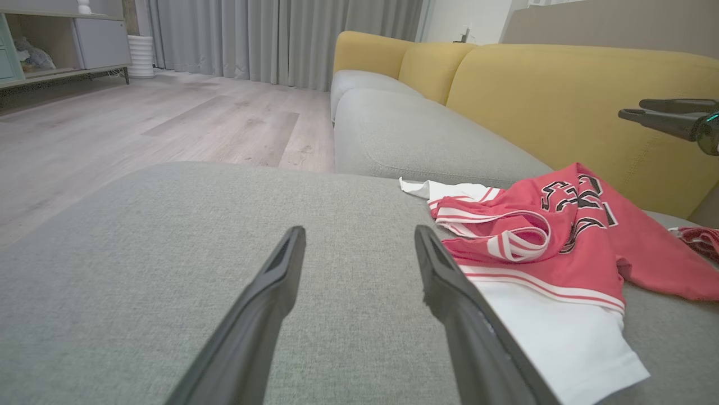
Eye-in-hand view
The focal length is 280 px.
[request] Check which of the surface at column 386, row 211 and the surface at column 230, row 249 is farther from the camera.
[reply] the surface at column 386, row 211
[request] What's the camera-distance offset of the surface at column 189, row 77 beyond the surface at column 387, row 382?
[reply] 106.0 inches
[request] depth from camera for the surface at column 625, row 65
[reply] 25.2 inches
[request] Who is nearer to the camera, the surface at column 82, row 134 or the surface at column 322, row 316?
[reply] the surface at column 322, row 316
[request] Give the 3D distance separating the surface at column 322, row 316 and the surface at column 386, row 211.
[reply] 6.4 inches
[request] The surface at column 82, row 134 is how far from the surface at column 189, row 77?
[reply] 76.8 inches
